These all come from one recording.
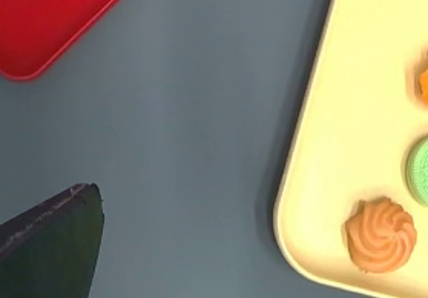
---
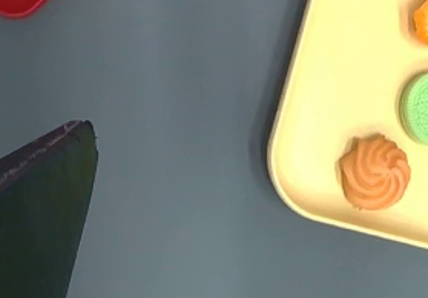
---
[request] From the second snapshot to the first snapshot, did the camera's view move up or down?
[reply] Up.
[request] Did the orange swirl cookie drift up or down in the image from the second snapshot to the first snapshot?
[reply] Down.
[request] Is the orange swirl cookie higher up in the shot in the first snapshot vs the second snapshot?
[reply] No.
